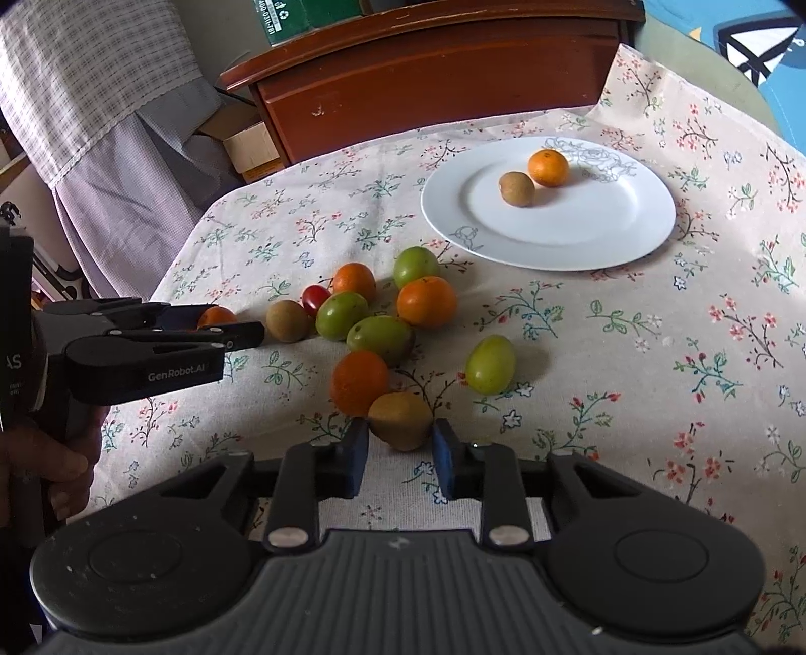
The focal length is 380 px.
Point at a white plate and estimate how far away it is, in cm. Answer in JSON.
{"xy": [620, 237], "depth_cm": 21.5}
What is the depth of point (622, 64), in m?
0.260
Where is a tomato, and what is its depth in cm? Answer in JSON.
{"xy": [315, 300], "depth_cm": 24.1}
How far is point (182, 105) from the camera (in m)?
0.480
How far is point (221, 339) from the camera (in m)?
0.199
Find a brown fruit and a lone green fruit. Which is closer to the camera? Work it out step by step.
Brown fruit: at (401, 419), depth ≈ 14.1 cm
Lone green fruit: at (490, 364), depth ≈ 16.9 cm
Depths: 14.1 < 16.9
Closer: brown fruit
